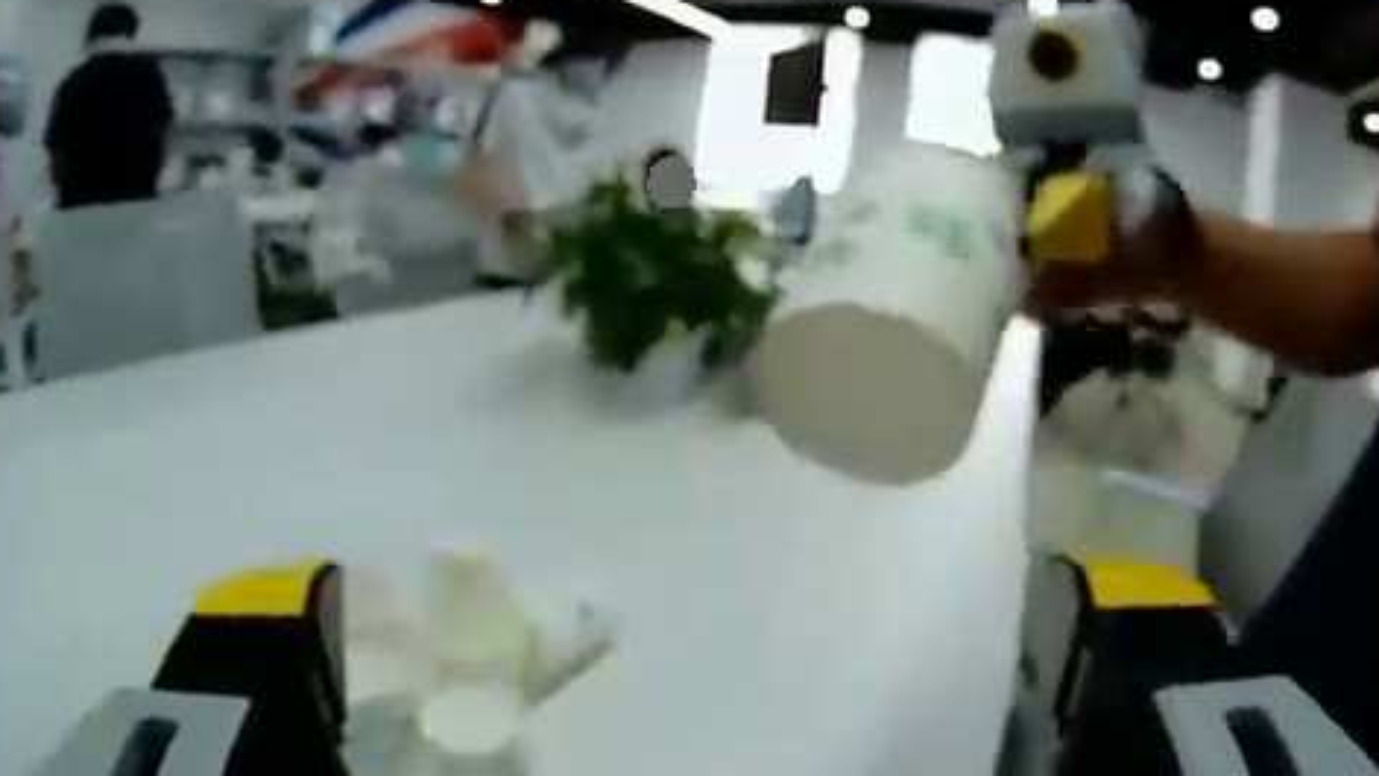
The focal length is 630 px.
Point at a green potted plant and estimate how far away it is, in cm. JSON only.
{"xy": [660, 282], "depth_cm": 80.6}
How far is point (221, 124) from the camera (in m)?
3.659
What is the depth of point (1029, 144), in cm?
25.4
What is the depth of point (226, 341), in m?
0.930
